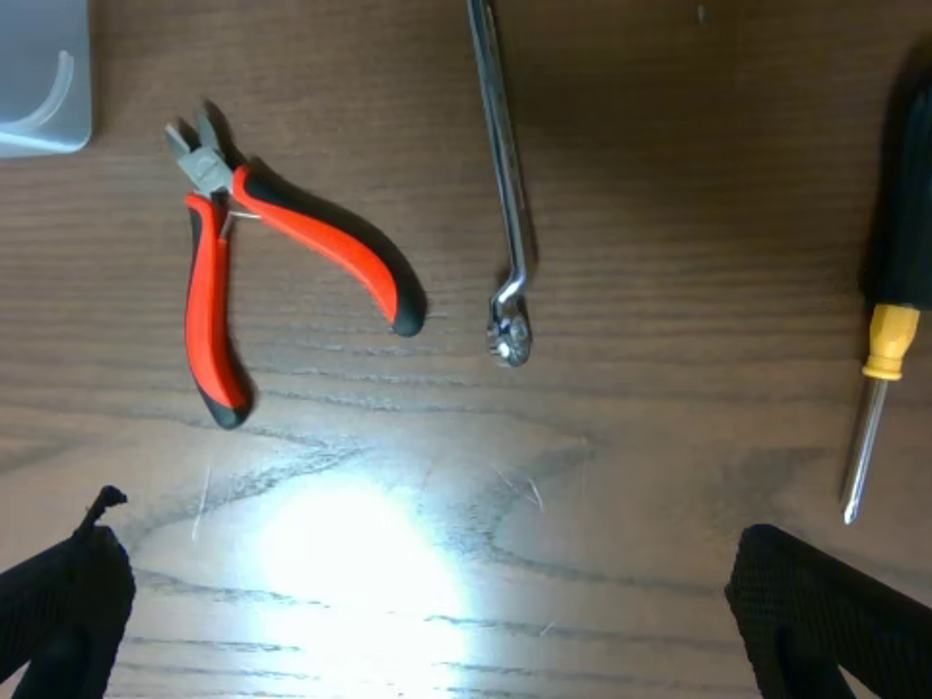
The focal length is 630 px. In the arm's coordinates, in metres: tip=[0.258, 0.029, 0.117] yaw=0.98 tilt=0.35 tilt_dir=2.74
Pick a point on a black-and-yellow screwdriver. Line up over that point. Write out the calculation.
Black-and-yellow screwdriver: pixel (907, 253)
Where the gripper would land: (452, 415)
Error right in the image ≈ 0.141 m
Error up in the image ≈ 0.057 m
Image right, in the arm's axes = (cos(yaw), sin(yaw)) = (cos(0.98), sin(0.98)) = (0.557, 0.830)
Image up, in the arm's axes = (-sin(yaw), cos(yaw)) = (-0.830, 0.557)
Move = error right · image right + error up · image up = 0.141 · (0.557, 0.830) + 0.057 · (-0.830, 0.557) = (0.031, 0.149) m
Goal = tip + move = (0.258, 0.029) + (0.031, 0.149) = (0.289, 0.178) m
Length of the move = √(0.031² + 0.149²) = 0.152 m
Lined up before moving (within 0.02 m)? 0.152 ≥ 0.02, so no
